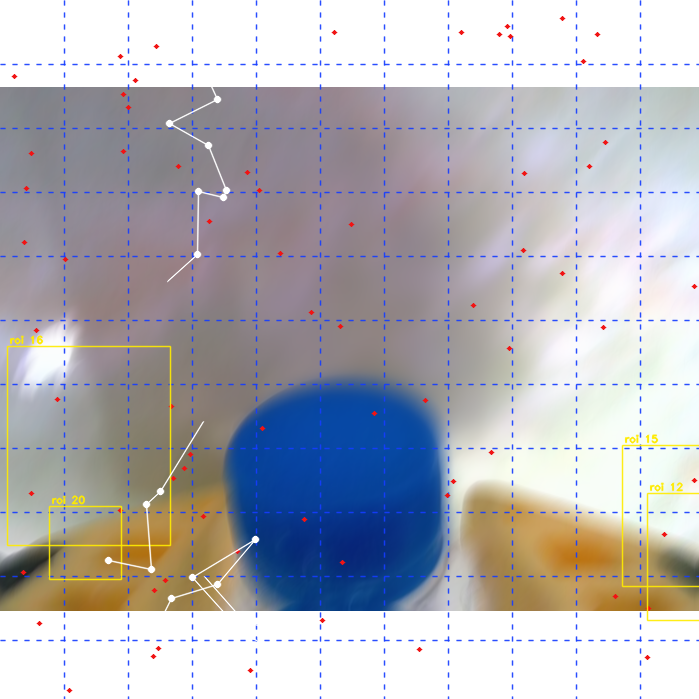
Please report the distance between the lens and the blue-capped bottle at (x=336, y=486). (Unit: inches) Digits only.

2.7

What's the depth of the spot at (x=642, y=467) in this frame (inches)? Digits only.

5.5

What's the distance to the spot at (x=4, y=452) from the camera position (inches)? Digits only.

3.0

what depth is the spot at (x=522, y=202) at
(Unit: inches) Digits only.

3.5

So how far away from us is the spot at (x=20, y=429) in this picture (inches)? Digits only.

3.0

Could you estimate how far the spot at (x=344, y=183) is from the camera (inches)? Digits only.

3.0

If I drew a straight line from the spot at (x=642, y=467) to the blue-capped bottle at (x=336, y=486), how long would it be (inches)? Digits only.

4.9

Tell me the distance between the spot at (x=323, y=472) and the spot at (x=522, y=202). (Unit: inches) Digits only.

2.7

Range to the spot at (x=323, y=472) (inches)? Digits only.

2.8

